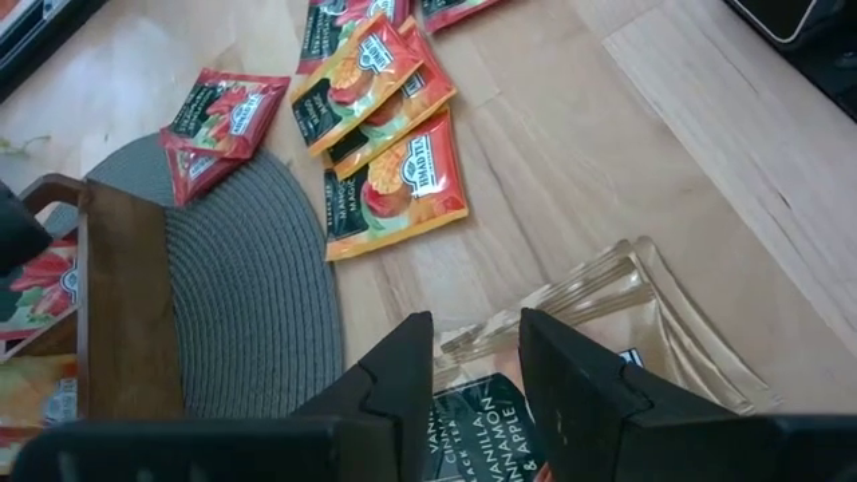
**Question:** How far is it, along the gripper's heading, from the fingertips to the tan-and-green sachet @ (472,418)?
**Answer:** 3.6 centimetres.

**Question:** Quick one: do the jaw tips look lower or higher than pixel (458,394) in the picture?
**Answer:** Higher.

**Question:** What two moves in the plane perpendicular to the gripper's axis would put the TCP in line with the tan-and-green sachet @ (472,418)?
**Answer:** Right: 0.5 centimetres, down: 6.3 centimetres.

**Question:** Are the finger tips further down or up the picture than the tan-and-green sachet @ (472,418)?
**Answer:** Up.

